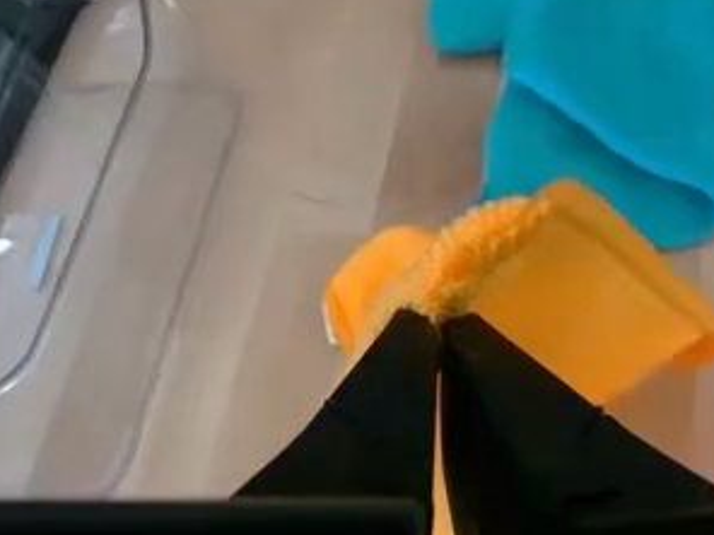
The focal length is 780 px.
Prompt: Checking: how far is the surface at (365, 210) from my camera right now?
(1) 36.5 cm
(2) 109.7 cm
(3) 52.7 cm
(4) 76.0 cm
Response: 1

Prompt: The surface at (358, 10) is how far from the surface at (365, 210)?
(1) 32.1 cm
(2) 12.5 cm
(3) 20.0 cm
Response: 2

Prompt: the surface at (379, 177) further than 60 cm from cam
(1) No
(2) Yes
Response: 1

